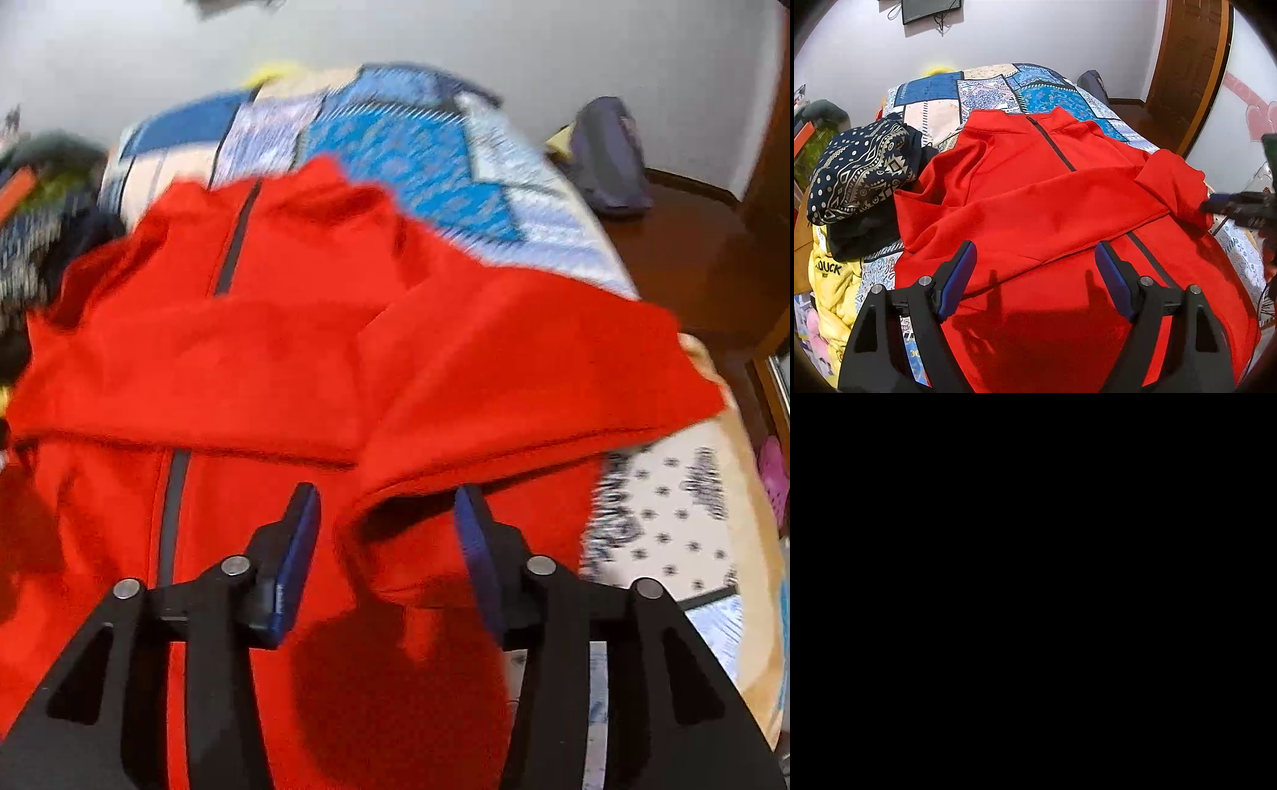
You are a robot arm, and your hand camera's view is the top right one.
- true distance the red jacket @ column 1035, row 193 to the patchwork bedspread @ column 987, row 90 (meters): 0.471
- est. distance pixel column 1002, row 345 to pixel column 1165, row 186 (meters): 0.307
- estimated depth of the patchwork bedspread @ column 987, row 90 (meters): 0.515
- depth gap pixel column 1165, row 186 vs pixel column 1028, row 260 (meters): 0.081
